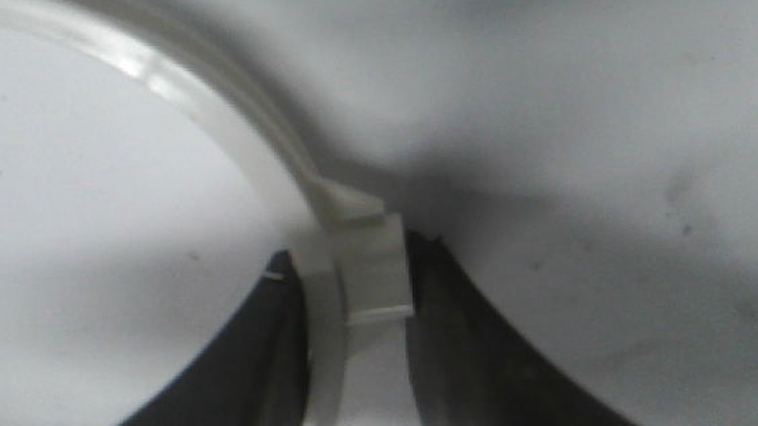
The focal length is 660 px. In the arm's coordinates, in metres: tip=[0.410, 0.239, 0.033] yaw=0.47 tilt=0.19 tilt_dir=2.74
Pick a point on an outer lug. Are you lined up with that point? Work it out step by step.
Outer lug: at (368, 264)
Going straight down, the gripper lands at: (367, 301)
Offset right in the picture ≈ 0.000 m
Offset up in the picture ≈ 0.008 m
Picture right, in the arm's axes = (cos(yaw), sin(yaw)) = (cos(0.47), sin(0.47)) = (0.892, 0.453)
Picture up, in the arm's axes = (-sin(yaw), cos(yaw)) = (-0.453, 0.892)
Move = offset right × picture right + offset up × picture up = 0.000 × (0.892, 0.453) + 0.008 × (-0.453, 0.892) = (-0.004, 0.007) m
New position = tip + move = (0.410, 0.239) + (-0.004, 0.007) = (0.406, 0.246) m
Distance to move = √((-0.004)² + 0.007²) = 0.008 m
Lined up (within 0.02 m)? 0.008 < 0.02, so yes
